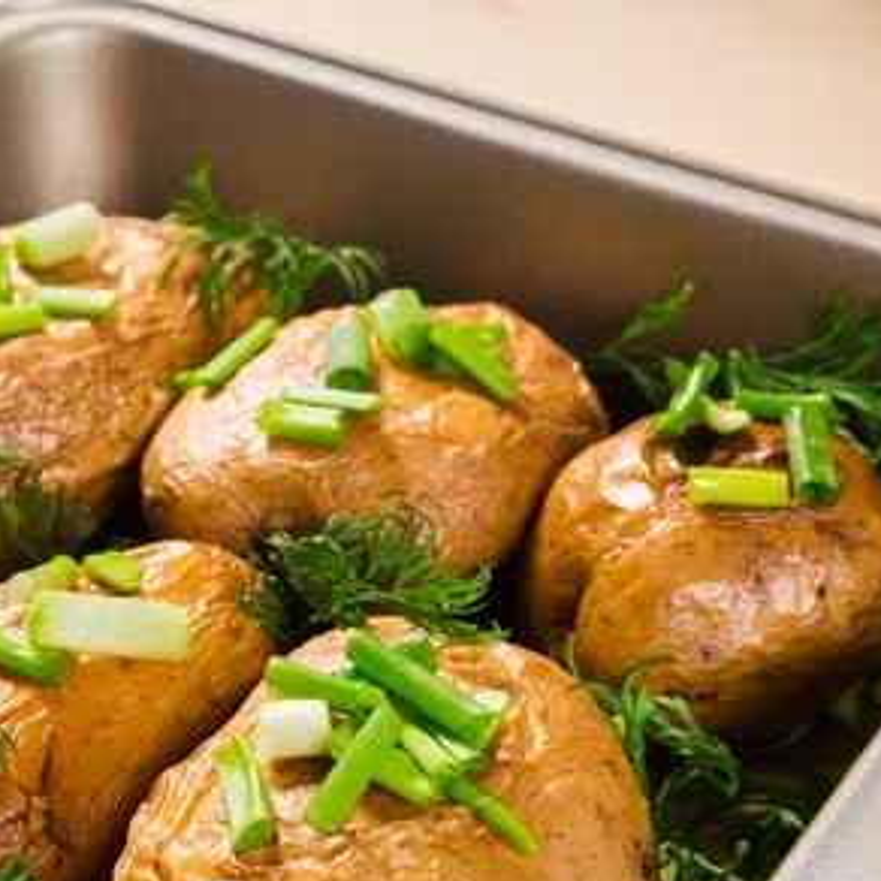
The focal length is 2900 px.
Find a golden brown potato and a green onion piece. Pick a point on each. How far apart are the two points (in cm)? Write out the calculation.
Golden brown potato: pixel (387, 879), depth ≈ 44.4 cm
Green onion piece: pixel (110, 626), depth ≈ 48.5 cm
Gap across the image ≈ 5.9 cm
Depth gap = 48.5 − 44.4 = 4.1 cm
Straight-line distance = √(gap across the image² + depth gap²) = √(5.9² + 4.1²) = 7.2 cm
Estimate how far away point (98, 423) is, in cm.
54.4
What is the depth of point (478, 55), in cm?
70.2
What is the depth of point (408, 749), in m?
0.453
